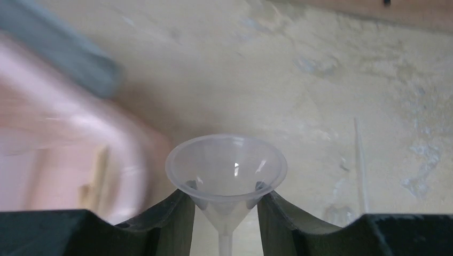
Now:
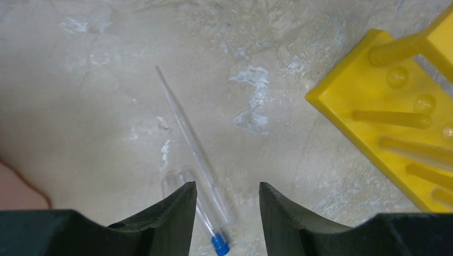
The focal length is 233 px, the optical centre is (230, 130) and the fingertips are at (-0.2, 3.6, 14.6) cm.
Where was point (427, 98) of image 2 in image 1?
out of view
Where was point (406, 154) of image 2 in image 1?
out of view
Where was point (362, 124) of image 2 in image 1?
out of view
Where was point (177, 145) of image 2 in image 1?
[348, 185]
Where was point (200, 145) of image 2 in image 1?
[367, 191]
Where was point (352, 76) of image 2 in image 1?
out of view
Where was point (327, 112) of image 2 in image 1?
out of view
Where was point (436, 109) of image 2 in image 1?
out of view
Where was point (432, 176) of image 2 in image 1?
out of view
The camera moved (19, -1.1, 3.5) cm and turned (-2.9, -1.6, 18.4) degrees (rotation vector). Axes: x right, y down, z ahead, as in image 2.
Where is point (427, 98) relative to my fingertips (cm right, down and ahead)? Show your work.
Match in image 1: out of view, so can't triangulate
Depth by eye ≈ 18.1 cm
Right of the camera ≈ 15.6 cm
Down from the camera ≈ -2.5 cm
Offset = (right, down, depth) − fingertips = (15.6, -2.5, 18.1) − (-0.2, 3.6, 14.6) = (15.8, -6.1, 3.5) cm
Would closing now pinch that exact spot? no
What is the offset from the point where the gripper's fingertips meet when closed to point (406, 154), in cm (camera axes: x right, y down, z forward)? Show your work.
Match in image 1: out of view, so can't triangulate
Depth by eye ≈ 15.6 cm
Right of the camera ≈ 12.0 cm
Down from the camera ≈ 1.6 cm
Offset = (right, down, depth) − fingertips = (12.0, 1.6, 15.6) − (-0.2, 3.6, 14.6) = (12.2, -2.0, 1.0) cm
Would closing now pinch that exact spot? no
